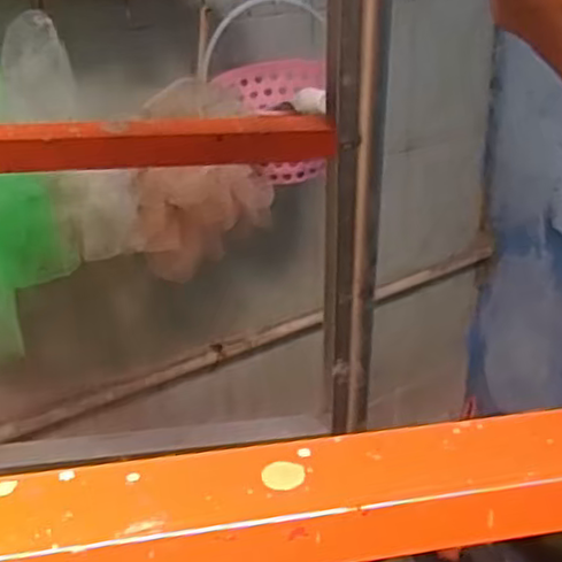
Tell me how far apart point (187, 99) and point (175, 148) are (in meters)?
0.40

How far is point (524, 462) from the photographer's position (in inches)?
7.97

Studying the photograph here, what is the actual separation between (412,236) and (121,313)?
598mm

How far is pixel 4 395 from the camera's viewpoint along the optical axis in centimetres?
104.5

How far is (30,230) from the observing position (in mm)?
765

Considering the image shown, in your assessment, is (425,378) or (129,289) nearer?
(129,289)

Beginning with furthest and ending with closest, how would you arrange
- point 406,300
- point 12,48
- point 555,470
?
point 406,300
point 12,48
point 555,470

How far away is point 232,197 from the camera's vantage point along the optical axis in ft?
2.95

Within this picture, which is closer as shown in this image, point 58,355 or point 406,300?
point 58,355

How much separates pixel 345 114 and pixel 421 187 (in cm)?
87.7

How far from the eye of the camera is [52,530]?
0.18 metres

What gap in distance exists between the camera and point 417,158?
1319mm

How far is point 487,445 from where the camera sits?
0.687ft

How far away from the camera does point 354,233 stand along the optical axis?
55.8 centimetres

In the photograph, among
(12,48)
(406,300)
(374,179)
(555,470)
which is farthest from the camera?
(406,300)

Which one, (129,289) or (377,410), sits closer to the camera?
(129,289)

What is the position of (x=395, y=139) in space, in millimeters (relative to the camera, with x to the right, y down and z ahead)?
(205, -252, 1318)

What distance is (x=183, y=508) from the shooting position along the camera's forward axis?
187mm

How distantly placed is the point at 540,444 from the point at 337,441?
5.7cm

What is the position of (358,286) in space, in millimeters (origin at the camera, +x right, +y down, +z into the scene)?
(61, 4, 593)

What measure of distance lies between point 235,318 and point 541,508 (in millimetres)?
1030

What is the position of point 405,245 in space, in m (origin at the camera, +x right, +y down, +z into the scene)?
(0.235, -0.068, 1.417)

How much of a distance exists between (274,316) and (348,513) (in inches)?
41.43
